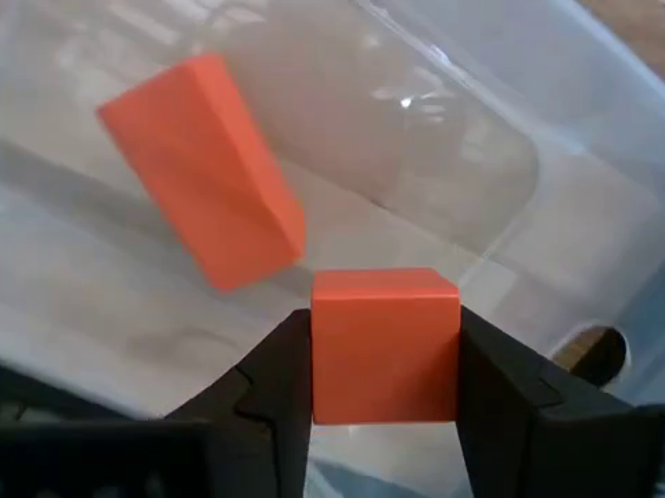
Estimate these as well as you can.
What depth does the camera see the red-orange block at [204, 165] at? Reply in plain English.
The camera is 0.118 m from the red-orange block at [204, 165].
Give me the direct distance from the red-orange block at [204, 165] to the red-orange cube at [384, 339]. Reply in plain English.
Just about 0.065 m.
I'm checking: pixel [214, 74] further than 0.093 m from the camera?
Yes
Need depth of the red-orange cube at [384, 339] from the camera. Reply in plain English.
The depth is 0.091 m.
Estimate how far pixel [552, 86] lies from pixel [214, 74] in the physical scene. Reply in plain English.
Around 0.109 m, point to point.
